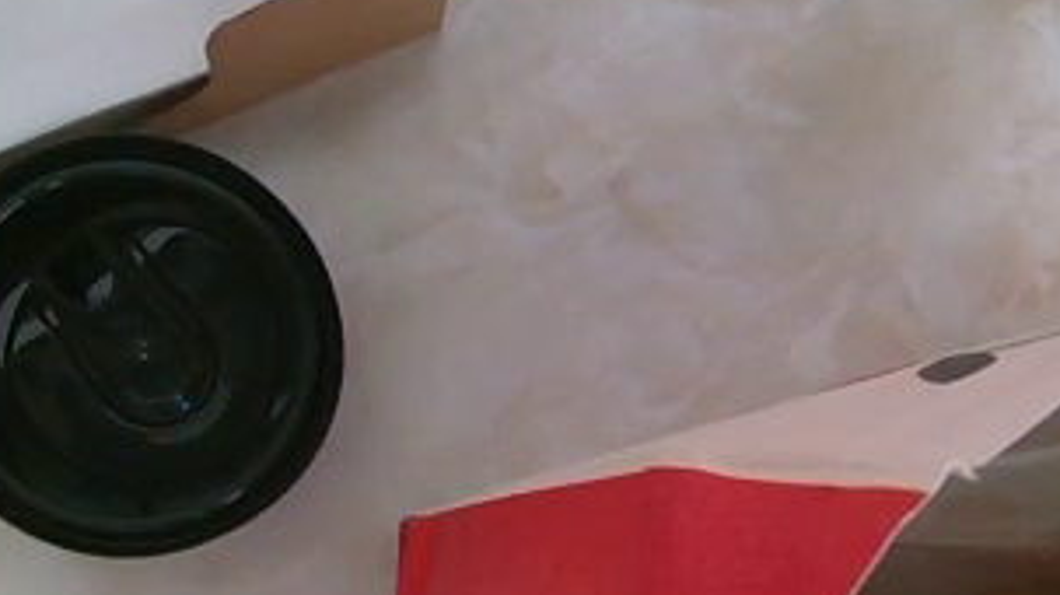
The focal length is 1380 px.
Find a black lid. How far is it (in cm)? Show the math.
Pixel: (120, 316)
Edges: (124, 138), (124, 554)
Apparent span = 554 - 138 = 416 px
Actual span: about 8.9 cm
Distance = focal length * actual span / apparent span = 1380 * 8.9 / 416 = 29.5 cm
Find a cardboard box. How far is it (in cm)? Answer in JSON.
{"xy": [330, 22], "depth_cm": 31.0}
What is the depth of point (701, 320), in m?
0.356
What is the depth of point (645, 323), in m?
0.353
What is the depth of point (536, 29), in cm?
35.6
